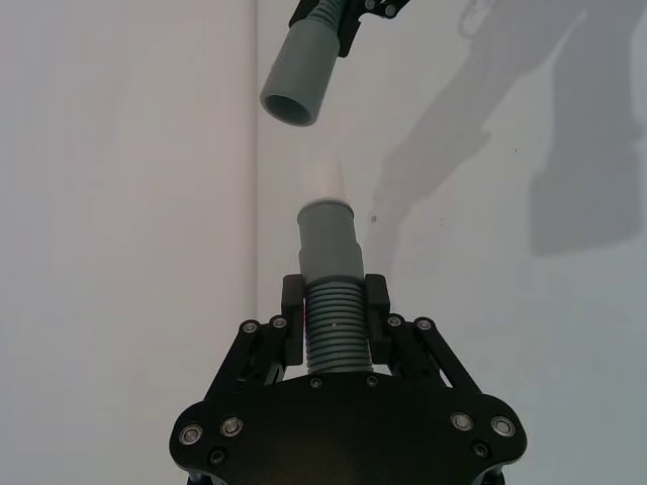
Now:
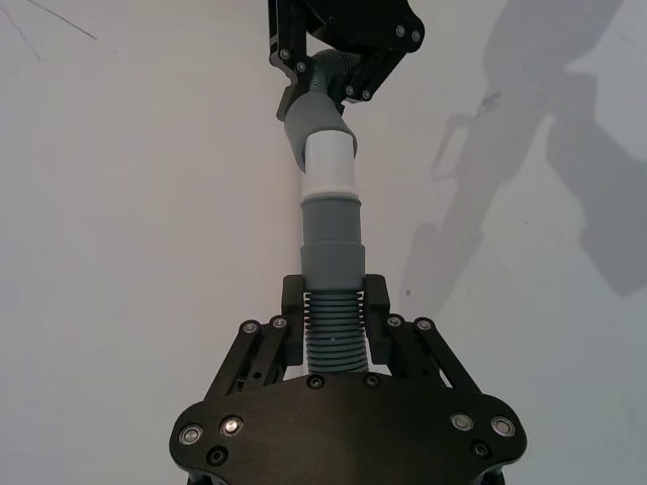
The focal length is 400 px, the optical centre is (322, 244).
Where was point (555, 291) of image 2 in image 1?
[541, 228]
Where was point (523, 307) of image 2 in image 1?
[503, 243]
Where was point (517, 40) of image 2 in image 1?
out of view
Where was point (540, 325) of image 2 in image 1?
[520, 265]
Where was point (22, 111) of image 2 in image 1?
out of view
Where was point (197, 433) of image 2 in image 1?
on the gripper
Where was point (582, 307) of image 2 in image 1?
[569, 248]
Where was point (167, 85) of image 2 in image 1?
out of view
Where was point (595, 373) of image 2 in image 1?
[573, 319]
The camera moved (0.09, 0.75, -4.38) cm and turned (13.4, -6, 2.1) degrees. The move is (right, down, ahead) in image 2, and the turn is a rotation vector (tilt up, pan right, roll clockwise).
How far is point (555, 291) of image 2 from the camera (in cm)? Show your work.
Same point in image 1: (541, 228)
Lens distortion: small
Without the rotation = (541, 228) rotated by (-13.4, 6, -2.1) degrees = (604, 315)
Parallax in x = 604 - 555 = 49 px
Pixels from centre = 604 - 322 = 282 px
Depth = (focal length × move right - pixels from centre × move ahead) / parallax = (400 × 0.09 - 282 × (-4.38)) / 49 = (36 - (-1235.16)) / 49 = 1271.16 / 49 = 25.9 cm
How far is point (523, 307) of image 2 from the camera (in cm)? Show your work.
Same point in image 1: (503, 243)
Lens distortion: small
Without the rotation = (503, 243) rotated by (-13.4, 6, -2.1) degrees = (564, 333)
Parallax in x = 564 - 523 = 41 px
Pixels from centre = 564 - 322 = 242 px
Depth = (focal length × move right - pixels from centre × move ahead) / parallax = (400 × 0.09 - 242 × (-4.38)) / 41 = (36 - (-1059.96)) / 41 = 1095.96 / 41 = 26.7 cm
